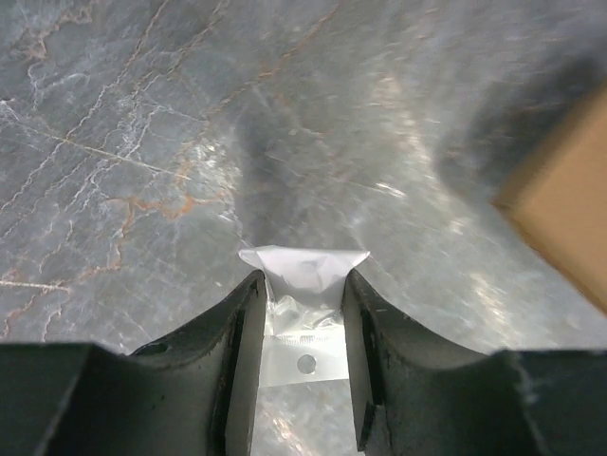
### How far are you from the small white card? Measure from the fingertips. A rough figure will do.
19 mm

